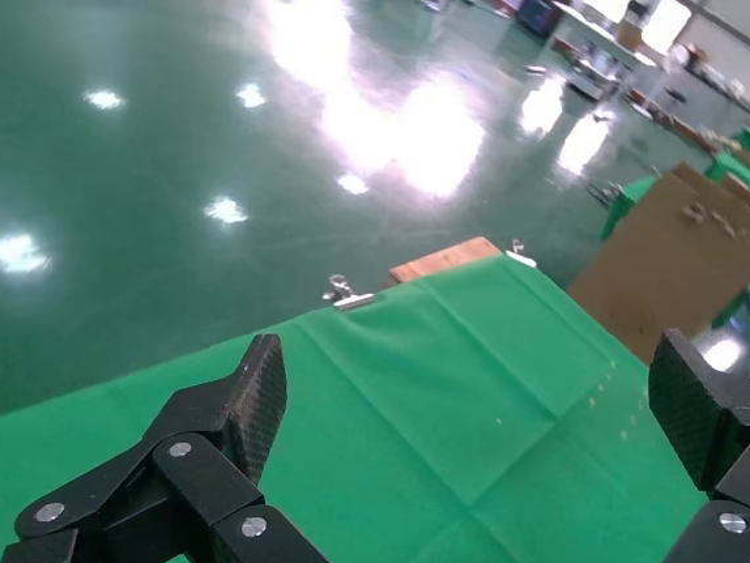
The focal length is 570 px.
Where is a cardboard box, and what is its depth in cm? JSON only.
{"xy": [685, 251], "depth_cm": 177.0}
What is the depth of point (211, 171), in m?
2.273
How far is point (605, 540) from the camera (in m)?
0.768
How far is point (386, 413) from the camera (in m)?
0.734
